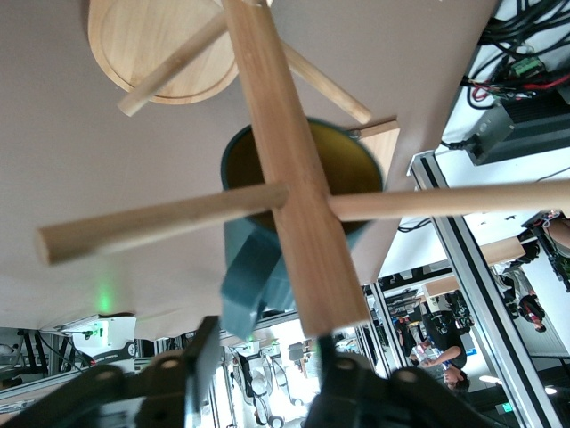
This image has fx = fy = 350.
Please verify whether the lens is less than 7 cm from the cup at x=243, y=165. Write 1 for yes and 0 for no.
0
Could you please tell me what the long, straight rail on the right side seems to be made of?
It seems to be made of metal.
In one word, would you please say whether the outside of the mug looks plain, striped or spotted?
Plain
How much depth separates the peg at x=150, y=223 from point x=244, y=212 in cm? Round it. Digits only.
3
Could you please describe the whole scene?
A wooden stand with several pegs fills the foreground, with a blue-green mug with a yellowish inside behind it and a round wooden piece near the top. Dark gripper fingers reach in from the bottom edge. The background is a busy workspace with cables, equipment and people, and it appears tilted or upside down.
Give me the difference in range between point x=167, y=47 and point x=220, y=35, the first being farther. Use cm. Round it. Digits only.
12
